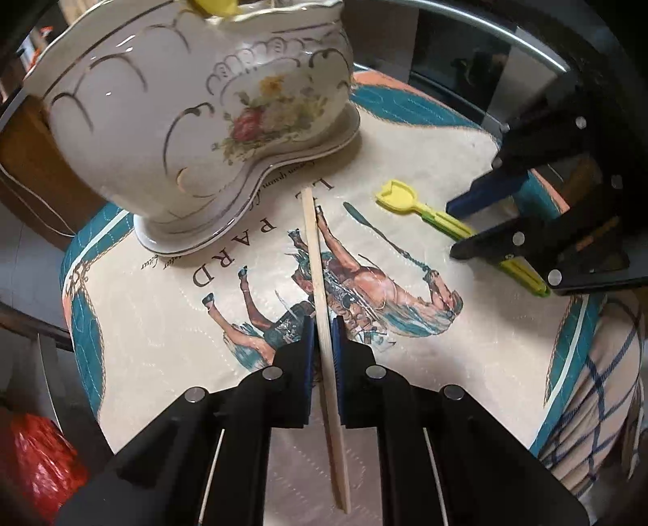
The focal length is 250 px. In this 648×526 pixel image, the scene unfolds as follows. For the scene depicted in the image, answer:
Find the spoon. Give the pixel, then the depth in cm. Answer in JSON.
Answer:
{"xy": [409, 202], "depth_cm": 15.4}

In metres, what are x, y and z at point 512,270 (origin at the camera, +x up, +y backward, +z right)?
(-0.003, -0.127, 0.125)

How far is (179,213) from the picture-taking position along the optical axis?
0.115m

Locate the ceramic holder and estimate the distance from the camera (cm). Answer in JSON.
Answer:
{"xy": [194, 113], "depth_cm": 7.4}

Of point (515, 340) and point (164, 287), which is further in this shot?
point (164, 287)

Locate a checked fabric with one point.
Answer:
(599,404)

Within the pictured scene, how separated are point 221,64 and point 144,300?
0.479ft

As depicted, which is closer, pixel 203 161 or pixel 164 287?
pixel 203 161

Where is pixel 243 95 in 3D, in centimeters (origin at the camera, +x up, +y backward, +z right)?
(7.7, -8.9, -3.5)

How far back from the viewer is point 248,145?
11.8cm

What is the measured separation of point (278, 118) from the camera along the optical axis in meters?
0.114

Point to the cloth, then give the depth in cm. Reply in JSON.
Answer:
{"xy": [161, 323], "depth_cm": 13.0}

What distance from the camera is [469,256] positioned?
13.0 cm

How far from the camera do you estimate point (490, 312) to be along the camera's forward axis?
123mm

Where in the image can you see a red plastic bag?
(36, 465)

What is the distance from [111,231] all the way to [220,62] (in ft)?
0.560

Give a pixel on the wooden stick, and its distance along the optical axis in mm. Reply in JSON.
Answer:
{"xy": [324, 307], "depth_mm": 130}

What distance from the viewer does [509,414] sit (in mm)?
94

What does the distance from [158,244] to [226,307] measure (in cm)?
5.8

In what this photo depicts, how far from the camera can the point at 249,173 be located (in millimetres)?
139

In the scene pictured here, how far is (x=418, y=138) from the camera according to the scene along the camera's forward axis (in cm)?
18.1

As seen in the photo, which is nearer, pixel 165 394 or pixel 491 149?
pixel 165 394

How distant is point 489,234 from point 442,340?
0.204 ft
